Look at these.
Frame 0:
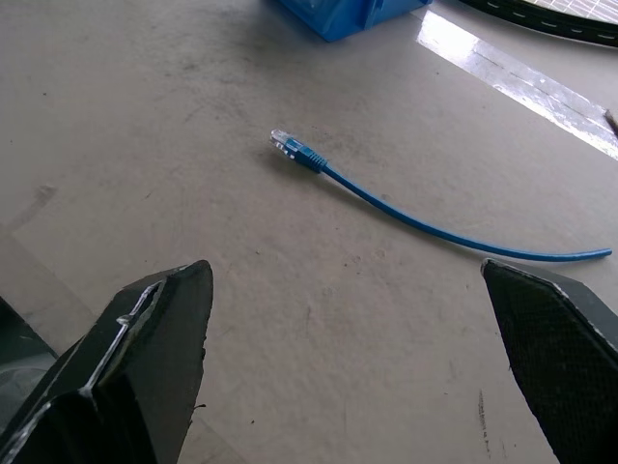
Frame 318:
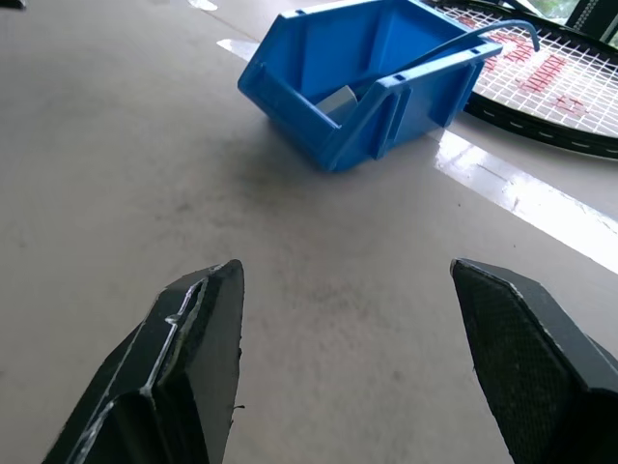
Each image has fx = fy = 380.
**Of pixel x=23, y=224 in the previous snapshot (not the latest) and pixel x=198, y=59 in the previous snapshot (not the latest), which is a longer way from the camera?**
It's pixel x=198, y=59 in the previous snapshot (not the latest).

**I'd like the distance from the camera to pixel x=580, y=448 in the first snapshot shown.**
It's about 6.6 centimeters away.

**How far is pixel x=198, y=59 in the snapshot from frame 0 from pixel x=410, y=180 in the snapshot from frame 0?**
About 15.5 centimeters, straight-line.

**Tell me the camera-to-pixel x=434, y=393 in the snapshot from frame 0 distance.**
16.5 centimeters, roughly.

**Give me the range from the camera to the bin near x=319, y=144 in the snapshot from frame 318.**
Its depth is about 27.3 centimeters.

